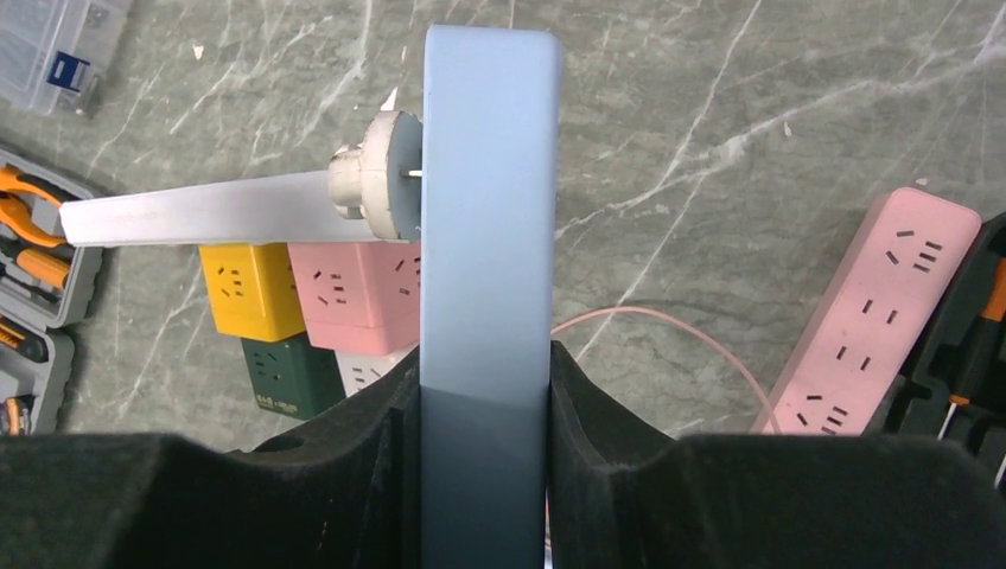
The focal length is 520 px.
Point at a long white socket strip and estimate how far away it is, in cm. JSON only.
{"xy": [494, 68], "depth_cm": 10.0}
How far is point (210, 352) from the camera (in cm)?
41.5
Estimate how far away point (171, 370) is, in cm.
42.6
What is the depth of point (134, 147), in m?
0.43
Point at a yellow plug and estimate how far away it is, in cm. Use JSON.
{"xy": [246, 269], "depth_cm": 29.1}
